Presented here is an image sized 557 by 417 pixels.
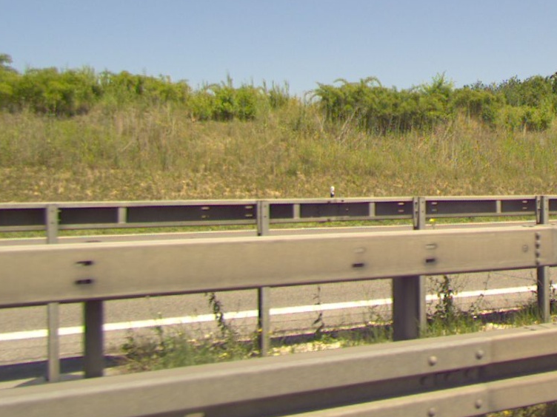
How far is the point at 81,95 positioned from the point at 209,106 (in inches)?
204

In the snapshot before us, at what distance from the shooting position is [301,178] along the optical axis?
30.3 meters

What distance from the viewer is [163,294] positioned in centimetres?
275

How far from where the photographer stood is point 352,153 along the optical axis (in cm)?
3162

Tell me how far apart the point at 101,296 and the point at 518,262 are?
1771 mm

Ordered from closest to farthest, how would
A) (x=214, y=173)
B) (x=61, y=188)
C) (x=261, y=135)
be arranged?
(x=61, y=188), (x=214, y=173), (x=261, y=135)

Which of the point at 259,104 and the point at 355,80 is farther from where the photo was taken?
the point at 355,80

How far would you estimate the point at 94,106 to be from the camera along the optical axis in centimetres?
3247

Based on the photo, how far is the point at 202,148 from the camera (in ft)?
100

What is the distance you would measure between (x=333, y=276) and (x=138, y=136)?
2760cm

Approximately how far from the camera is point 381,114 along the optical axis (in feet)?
114

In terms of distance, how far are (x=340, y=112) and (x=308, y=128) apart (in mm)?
2544

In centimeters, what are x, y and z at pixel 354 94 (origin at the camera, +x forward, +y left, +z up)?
(3491, -361, 527)

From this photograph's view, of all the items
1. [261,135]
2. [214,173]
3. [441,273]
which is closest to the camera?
[441,273]

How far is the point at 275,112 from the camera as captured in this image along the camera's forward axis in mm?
34648

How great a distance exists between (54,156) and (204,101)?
7.79 m

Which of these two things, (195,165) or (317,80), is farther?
(317,80)

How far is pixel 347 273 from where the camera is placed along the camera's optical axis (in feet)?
9.80

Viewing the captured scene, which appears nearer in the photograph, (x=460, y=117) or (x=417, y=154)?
(x=417, y=154)

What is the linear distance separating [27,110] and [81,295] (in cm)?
2965

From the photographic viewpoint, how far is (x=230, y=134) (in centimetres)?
3220

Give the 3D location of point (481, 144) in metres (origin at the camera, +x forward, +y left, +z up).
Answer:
(35.78, -10.18, 3.08)

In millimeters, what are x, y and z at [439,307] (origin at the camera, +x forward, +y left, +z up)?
(5544, -1227, -740)
